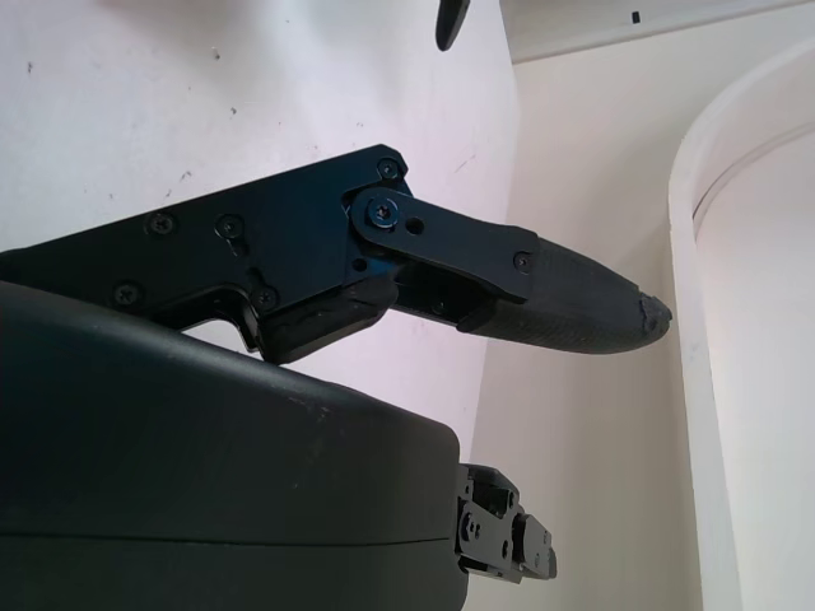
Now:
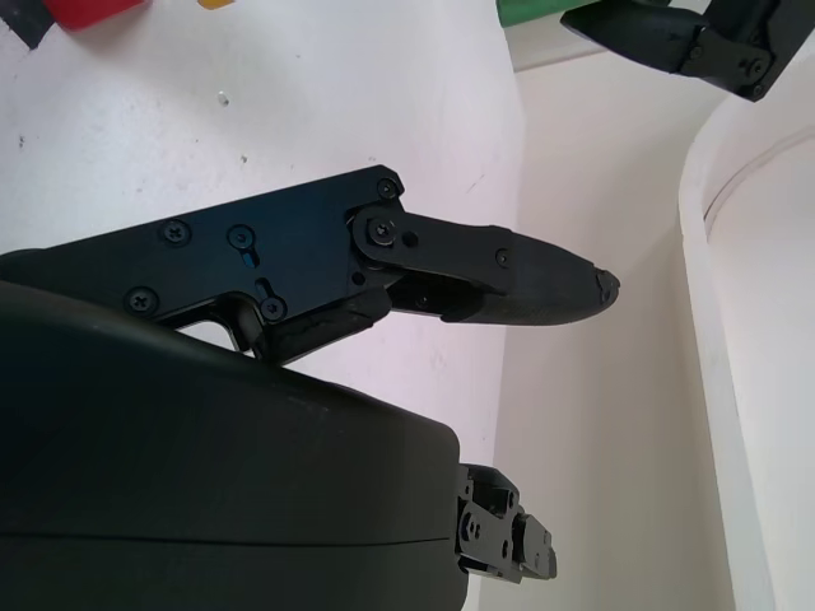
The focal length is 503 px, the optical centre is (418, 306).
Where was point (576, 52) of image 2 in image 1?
[573, 46]
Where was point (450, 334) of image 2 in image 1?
hidden
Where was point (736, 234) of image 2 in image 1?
[725, 228]
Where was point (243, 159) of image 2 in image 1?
[233, 111]
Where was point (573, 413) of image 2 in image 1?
[557, 395]
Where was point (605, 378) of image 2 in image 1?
[589, 363]
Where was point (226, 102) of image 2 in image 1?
[217, 57]
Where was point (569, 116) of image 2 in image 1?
[566, 108]
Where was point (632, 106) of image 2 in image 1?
[628, 100]
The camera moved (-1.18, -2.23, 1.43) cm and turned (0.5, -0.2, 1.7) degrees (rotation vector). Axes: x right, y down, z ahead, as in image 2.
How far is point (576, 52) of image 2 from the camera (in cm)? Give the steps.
In image 1: (573, 46)
Lens distortion: small
Corrected for the turn = (573, 46) rotated by (-0.5, 0.2, -1.7) degrees = (567, 47)
Disparity in x = 567 - 576 = -9 px, too small to triangulate
Estimated depth ≈ 122.4 cm
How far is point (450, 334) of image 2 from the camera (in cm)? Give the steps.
In image 1: hidden, so can't triangulate
Estimated depth ≈ 48.3 cm
